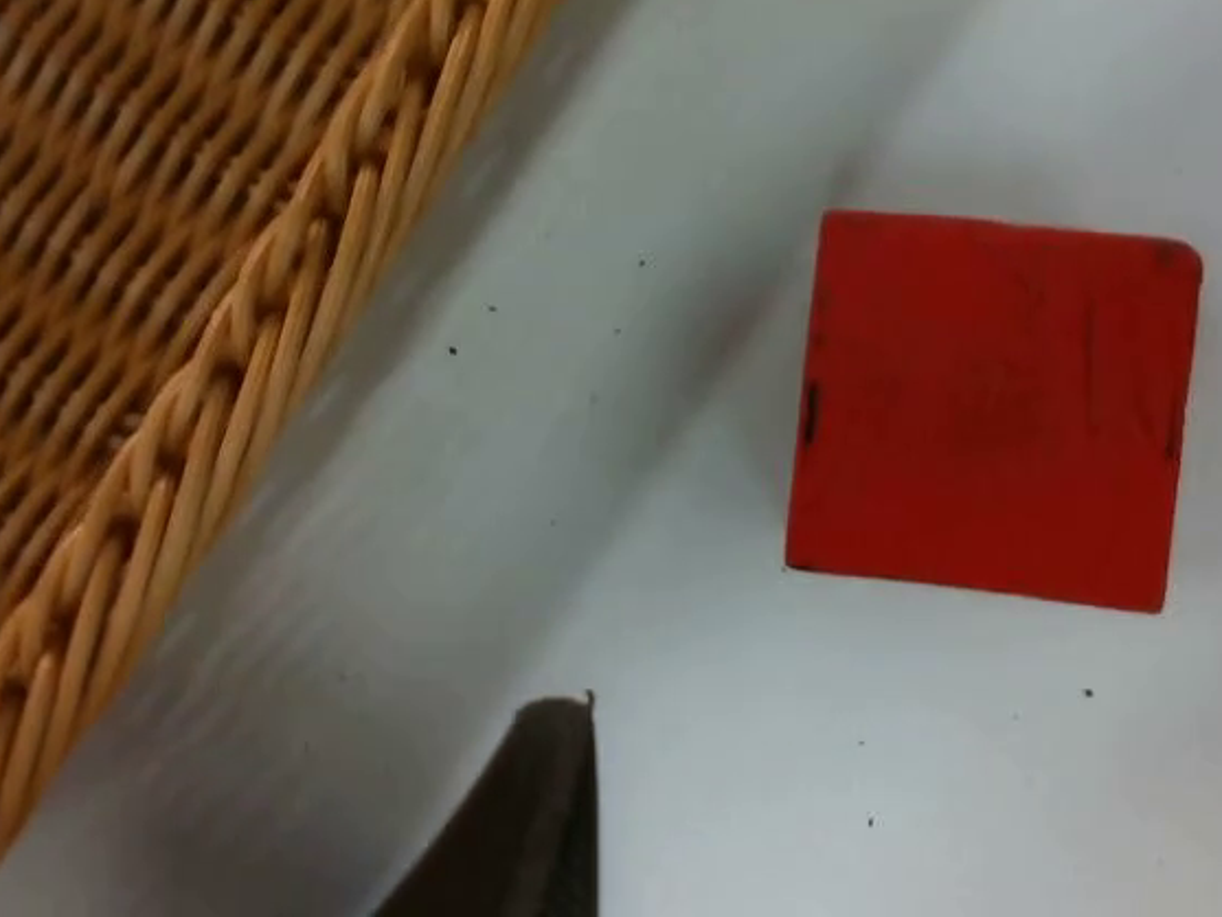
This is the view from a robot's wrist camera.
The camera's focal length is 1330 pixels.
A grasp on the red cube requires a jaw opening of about 48 mm.
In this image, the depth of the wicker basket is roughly 172 mm.
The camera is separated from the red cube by 174 mm.
